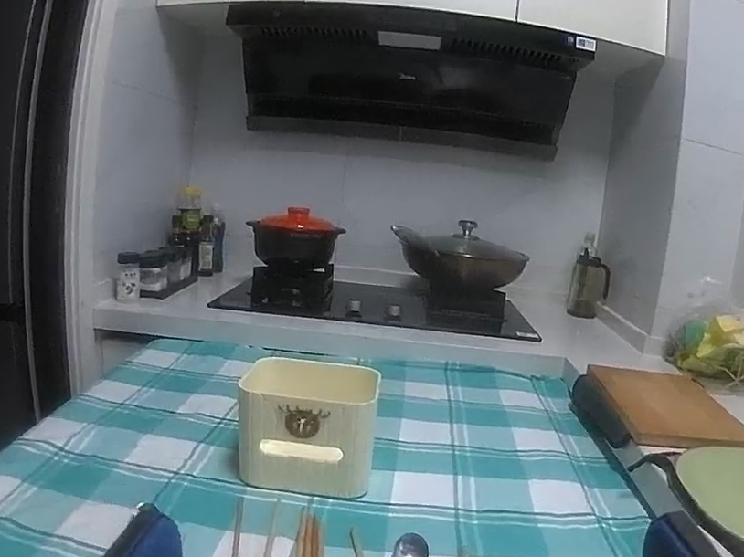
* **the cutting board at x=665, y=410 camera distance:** 31.7 inches
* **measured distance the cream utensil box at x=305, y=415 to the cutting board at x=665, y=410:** 21.6 inches
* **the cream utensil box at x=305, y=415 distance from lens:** 24.1 inches
